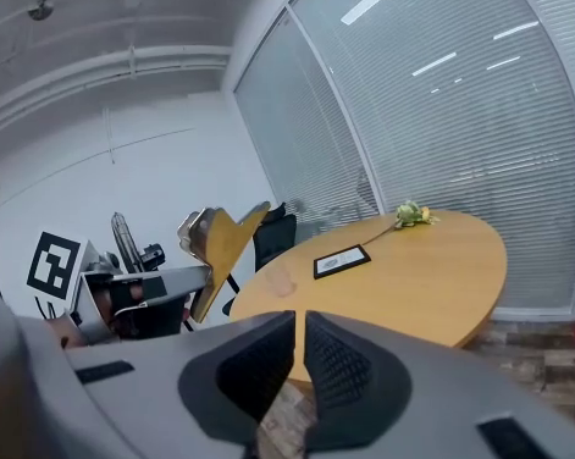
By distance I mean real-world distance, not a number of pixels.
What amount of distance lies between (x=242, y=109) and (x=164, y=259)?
1.614 m

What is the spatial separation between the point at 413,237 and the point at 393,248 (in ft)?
0.317

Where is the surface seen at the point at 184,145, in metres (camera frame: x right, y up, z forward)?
(-1.038, 0.827, 1.628)

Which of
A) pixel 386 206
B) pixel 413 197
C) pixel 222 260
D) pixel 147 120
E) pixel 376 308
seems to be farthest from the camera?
pixel 147 120

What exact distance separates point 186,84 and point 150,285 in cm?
250.9

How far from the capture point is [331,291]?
0.511m

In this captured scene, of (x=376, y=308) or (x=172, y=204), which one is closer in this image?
(x=376, y=308)

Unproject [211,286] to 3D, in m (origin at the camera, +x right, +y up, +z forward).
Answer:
(-0.085, -0.064, 0.197)

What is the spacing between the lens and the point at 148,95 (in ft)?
4.752

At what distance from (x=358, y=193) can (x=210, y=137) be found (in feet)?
5.216

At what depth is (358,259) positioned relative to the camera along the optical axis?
23.78 inches

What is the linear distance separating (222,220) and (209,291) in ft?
0.264

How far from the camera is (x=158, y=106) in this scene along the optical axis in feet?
4.943

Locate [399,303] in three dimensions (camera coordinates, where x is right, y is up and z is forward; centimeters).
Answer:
(23.8, -16.1, 34.2)

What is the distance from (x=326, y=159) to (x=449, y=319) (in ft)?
3.861

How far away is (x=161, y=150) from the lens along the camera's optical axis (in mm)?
1527

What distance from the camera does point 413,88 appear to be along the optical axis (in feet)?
1.988

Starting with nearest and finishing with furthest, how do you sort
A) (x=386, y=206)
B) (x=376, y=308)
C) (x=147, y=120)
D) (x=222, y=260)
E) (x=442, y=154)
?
(x=222, y=260) < (x=376, y=308) < (x=442, y=154) < (x=386, y=206) < (x=147, y=120)

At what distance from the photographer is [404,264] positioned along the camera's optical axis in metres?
0.466

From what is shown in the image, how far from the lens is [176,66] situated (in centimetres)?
130.0

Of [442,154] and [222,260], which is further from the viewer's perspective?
[442,154]

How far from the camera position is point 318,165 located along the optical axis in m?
1.299

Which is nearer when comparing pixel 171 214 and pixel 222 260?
pixel 222 260
